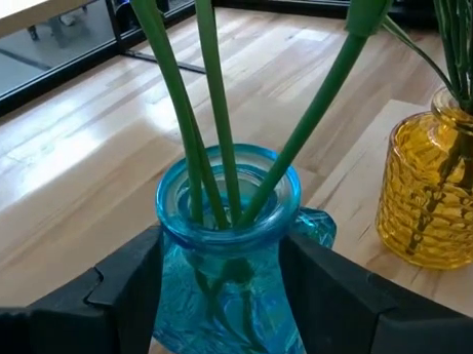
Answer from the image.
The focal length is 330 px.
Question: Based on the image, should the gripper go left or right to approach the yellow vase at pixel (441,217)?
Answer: right

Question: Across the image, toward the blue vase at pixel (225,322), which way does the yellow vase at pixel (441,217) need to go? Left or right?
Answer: left

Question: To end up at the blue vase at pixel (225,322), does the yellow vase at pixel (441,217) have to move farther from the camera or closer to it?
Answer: closer

